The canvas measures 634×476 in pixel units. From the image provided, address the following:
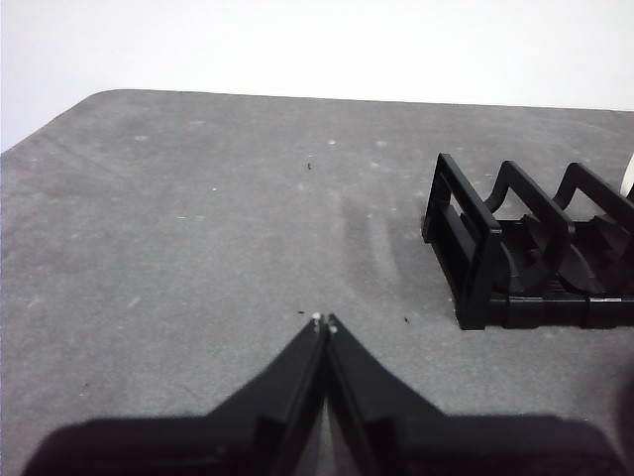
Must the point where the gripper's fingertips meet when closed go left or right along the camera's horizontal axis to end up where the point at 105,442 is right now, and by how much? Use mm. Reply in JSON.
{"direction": "left", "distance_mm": 26}

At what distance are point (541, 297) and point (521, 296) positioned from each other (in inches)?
0.52

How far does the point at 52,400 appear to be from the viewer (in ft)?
0.80

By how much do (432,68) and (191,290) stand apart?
57.2 centimetres

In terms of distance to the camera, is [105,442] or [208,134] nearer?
[105,442]

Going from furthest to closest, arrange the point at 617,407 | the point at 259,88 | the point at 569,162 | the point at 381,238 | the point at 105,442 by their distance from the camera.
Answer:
the point at 259,88 → the point at 569,162 → the point at 381,238 → the point at 617,407 → the point at 105,442

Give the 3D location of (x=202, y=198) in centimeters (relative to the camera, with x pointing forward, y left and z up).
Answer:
(43.7, 11.8, 3.9)

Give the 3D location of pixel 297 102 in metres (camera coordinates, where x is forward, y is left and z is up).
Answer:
(0.715, 0.043, 0.216)

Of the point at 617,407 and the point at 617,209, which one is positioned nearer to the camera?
the point at 617,407

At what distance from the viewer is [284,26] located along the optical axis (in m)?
0.69

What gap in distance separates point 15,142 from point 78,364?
26.69 inches

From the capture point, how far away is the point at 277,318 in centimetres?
30.4

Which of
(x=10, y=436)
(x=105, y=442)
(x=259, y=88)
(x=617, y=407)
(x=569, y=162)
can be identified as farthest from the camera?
(x=259, y=88)

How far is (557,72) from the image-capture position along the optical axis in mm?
725

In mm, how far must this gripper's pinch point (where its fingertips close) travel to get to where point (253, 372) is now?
148

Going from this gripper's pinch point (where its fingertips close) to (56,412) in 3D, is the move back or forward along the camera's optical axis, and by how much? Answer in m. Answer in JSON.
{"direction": "forward", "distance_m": 0.105}

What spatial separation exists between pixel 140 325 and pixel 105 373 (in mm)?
39

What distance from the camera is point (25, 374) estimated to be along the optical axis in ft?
0.84

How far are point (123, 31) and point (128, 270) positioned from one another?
0.52 metres

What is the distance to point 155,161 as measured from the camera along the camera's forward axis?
50.3 centimetres

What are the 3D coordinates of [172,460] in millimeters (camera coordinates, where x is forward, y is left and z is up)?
(52, 17, -26)

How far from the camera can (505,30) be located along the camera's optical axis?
27.23 inches

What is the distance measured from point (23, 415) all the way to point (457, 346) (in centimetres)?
25.0

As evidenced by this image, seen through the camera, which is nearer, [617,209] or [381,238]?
[617,209]

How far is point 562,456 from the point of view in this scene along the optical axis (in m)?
0.05

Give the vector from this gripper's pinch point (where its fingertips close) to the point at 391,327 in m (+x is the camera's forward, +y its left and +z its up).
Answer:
(0.170, -0.045, -0.033)

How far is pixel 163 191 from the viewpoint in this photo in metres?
0.45
